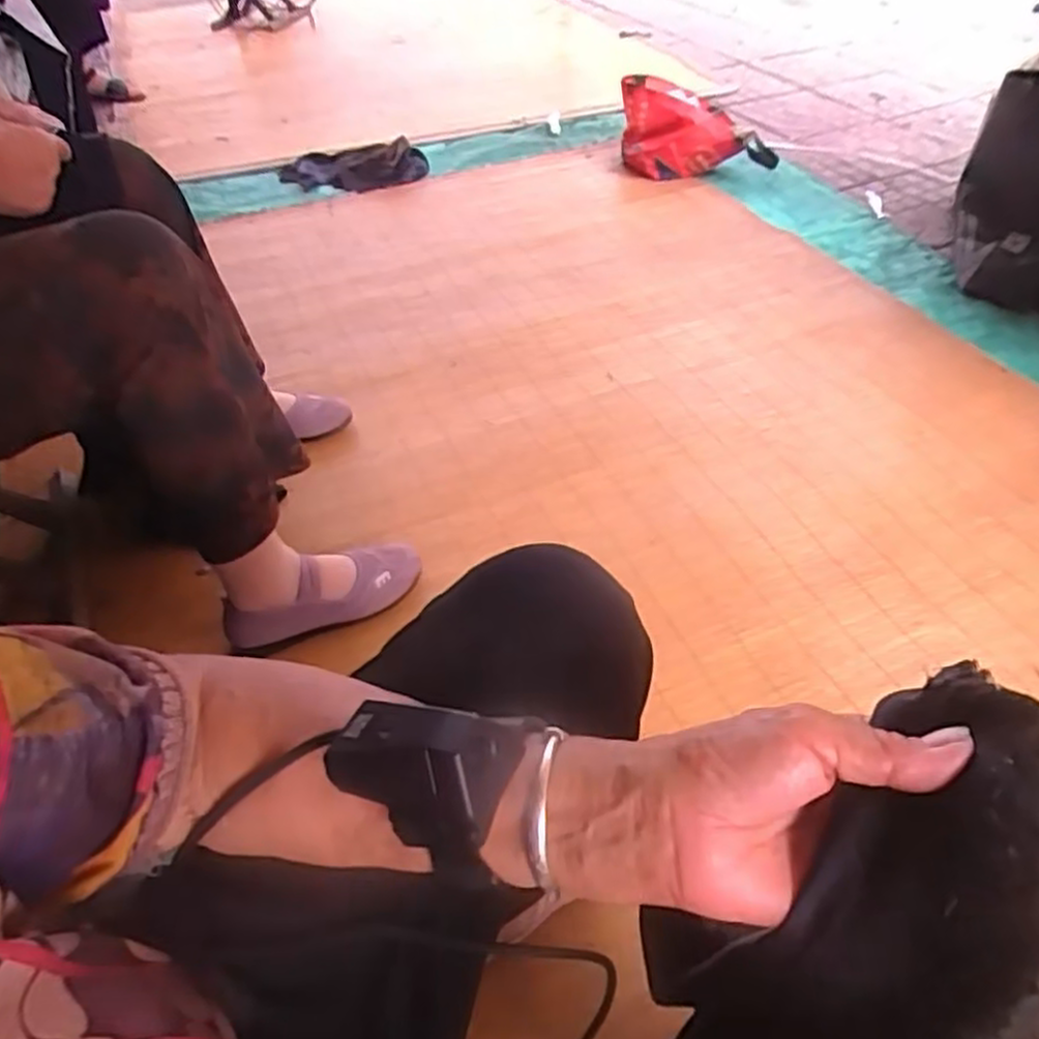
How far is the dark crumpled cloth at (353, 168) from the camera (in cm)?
176.1
